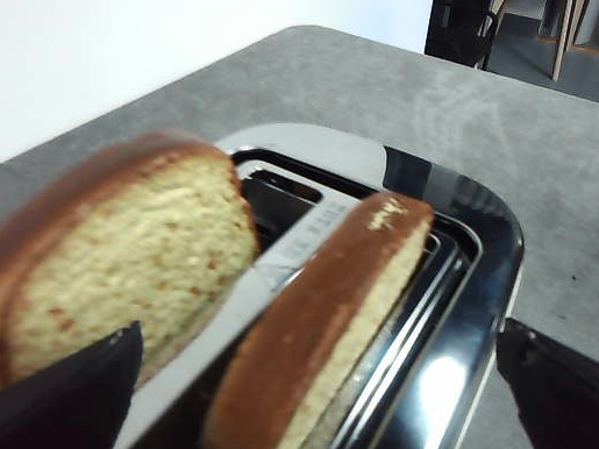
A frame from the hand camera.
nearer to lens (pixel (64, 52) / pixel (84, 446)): Pixel (84, 446)
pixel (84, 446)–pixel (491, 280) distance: 14.4 cm
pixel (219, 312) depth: 18.5 cm
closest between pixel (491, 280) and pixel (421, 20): Pixel (491, 280)
